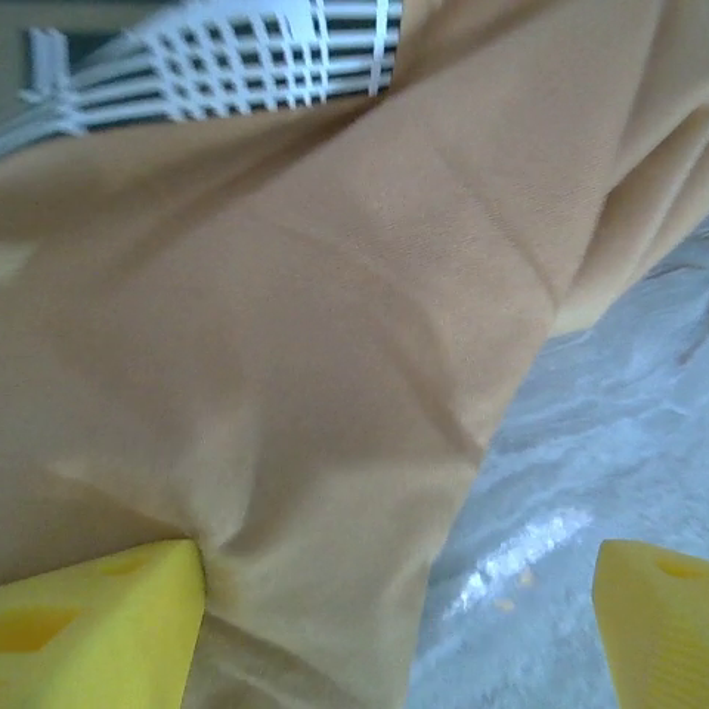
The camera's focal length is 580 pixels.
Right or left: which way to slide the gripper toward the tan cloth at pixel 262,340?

I'm going with left.

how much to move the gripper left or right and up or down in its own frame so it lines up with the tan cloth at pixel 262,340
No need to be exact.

Shift 2 cm left and 3 cm up.

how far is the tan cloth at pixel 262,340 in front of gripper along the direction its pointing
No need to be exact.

2 cm forward.

